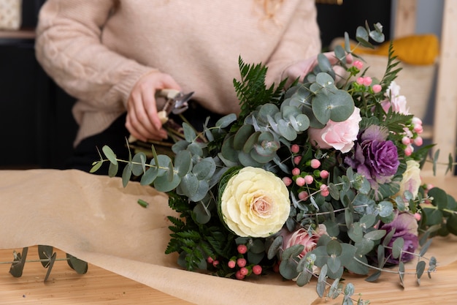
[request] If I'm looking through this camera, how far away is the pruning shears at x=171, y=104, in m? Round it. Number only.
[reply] 1.83
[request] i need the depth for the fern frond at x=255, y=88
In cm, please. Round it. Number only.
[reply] 137
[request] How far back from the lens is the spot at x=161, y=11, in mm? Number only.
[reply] 2012
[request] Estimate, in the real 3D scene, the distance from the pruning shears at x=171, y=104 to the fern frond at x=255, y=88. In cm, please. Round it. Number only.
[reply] 49
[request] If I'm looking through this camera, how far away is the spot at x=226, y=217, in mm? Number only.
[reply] 1278
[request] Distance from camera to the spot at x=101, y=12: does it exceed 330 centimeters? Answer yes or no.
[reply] no
